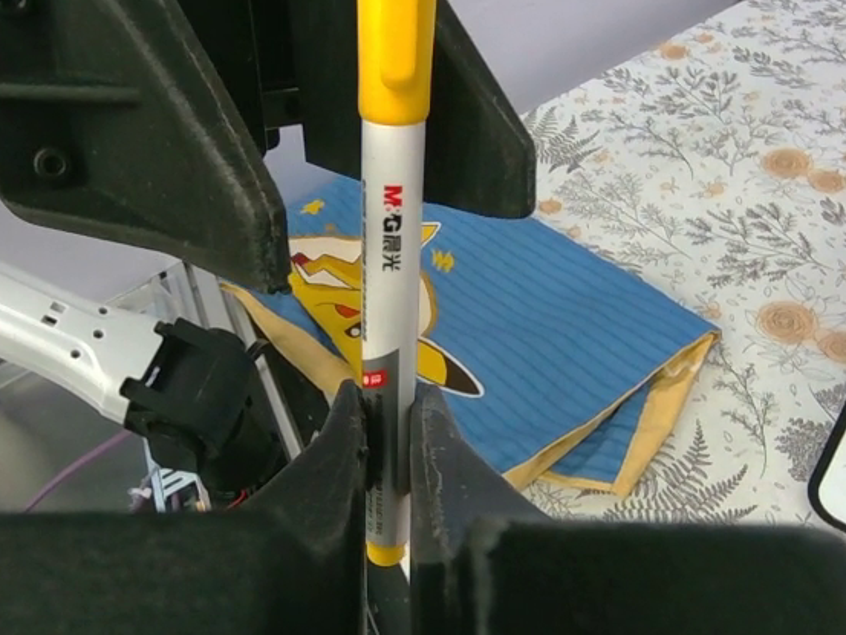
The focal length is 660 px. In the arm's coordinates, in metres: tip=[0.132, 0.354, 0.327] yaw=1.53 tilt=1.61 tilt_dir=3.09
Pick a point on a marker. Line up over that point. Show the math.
Marker: at (400, 162)
Where the gripper would land: (396, 397)
Gap right in the picture: about 0.019 m
Gap up in the picture: about -0.001 m
Picture right, in the arm's axes = (cos(yaw), sin(yaw)) = (cos(1.53), sin(1.53)) = (0.041, 0.999)
Picture up, in the arm's axes = (-sin(yaw), cos(yaw)) = (-0.999, 0.041)
Move = gap right * picture right + gap up * picture up = 0.019 * (0.041, 0.999) + (-0.001) * (-0.999, 0.041) = (0.002, 0.019) m
Goal = tip + move = (0.132, 0.354) + (0.002, 0.019) = (0.134, 0.373) m
Distance to move = sqrt(0.002^2 + 0.019^2) = 0.019 m
Lined up to begin with (within 0.02 m)? 0.019 < 0.02, so yes
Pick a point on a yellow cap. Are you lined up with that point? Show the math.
Yellow cap: at (404, 37)
Where the gripper would land: (396, 397)
Gap right in the picture: about 0.025 m
Gap up in the picture: about 0.004 m
Picture right, in the arm's axes = (cos(yaw), sin(yaw)) = (cos(1.53), sin(1.53)) = (0.041, 0.999)
Picture up, in the arm's axes = (-sin(yaw), cos(yaw)) = (-0.999, 0.041)
Move = gap right * picture right + gap up * picture up = 0.025 * (0.041, 0.999) + 0.004 * (-0.999, 0.041) = (-0.003, 0.025) m
Goal = tip + move = (0.132, 0.354) + (-0.003, 0.025) = (0.129, 0.379) m
Distance to move = sqrt((-0.003)^2 + 0.025^2) = 0.025 m
Lined up (within 0.02 m)? 0.025 >= 0.02, so no
